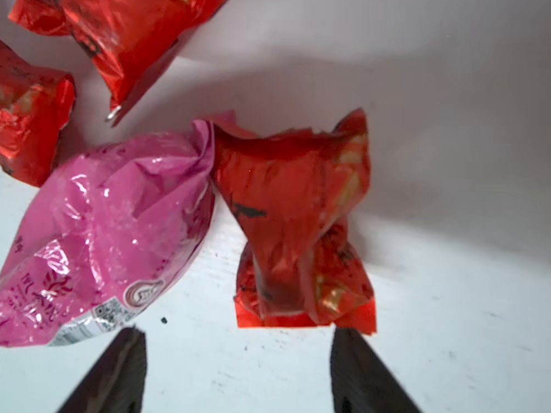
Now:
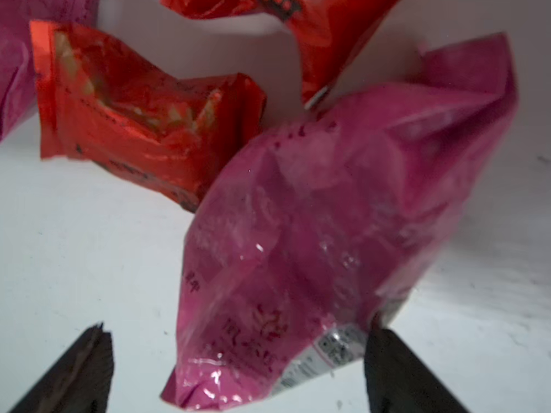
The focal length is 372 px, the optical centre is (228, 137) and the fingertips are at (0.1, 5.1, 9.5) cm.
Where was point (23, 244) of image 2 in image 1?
out of view
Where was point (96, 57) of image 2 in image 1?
out of view
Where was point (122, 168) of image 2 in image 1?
out of view
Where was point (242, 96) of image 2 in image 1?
[59, 94]
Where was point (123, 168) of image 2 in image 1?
out of view
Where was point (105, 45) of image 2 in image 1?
out of view
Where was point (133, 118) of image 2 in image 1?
out of view
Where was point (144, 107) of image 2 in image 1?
out of view
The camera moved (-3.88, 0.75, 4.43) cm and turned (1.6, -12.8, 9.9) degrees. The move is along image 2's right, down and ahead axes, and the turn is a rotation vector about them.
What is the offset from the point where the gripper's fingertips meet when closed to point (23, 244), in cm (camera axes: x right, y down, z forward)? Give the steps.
Same point in image 1: out of view, so can't triangulate
Depth: about 21.3 cm
Right of the camera: about -11.8 cm
Down from the camera: about 5.7 cm
Offset = (right, down, depth) - fingertips = (-11.8, 5.7, 21.3) - (0.1, 5.1, 9.5) = (-11.9, 0.6, 11.8) cm
Between the fingers? no
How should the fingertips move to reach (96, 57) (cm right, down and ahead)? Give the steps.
Same point in image 1: out of view, so can't triangulate
Depth: about 12.1 cm
Right of the camera: about -4.3 cm
Down from the camera: about -2.4 cm
Offset = (right, down, depth) - fingertips = (-4.3, -2.4, 12.1) - (0.1, 5.1, 9.5) = (-4.4, -7.5, 2.6) cm
Between the fingers? no
